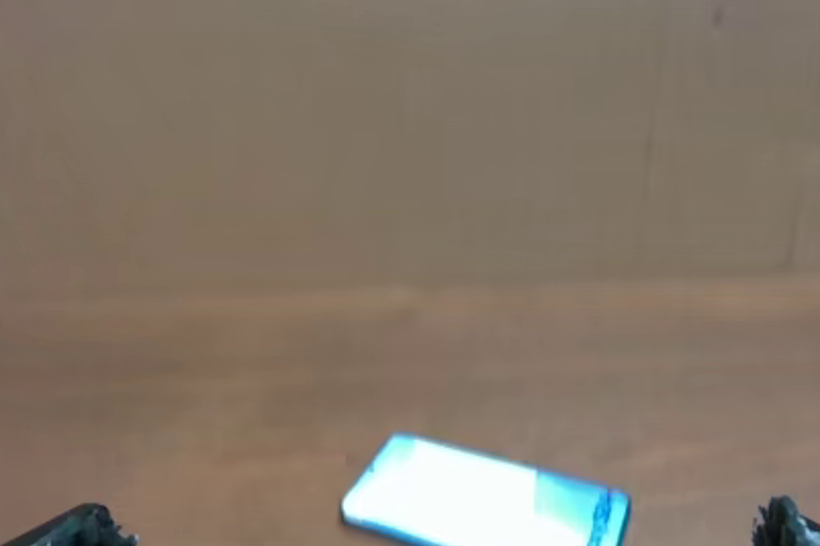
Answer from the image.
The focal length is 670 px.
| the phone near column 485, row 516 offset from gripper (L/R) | 23 millimeters right |
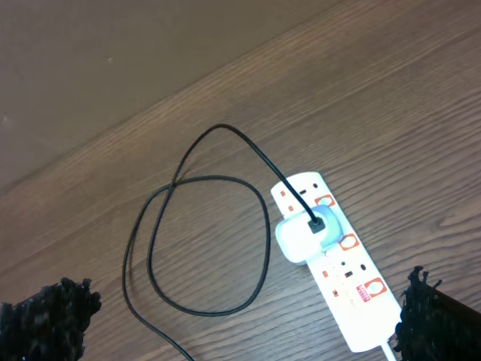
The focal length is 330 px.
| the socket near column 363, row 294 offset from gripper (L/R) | 119 millimeters right |
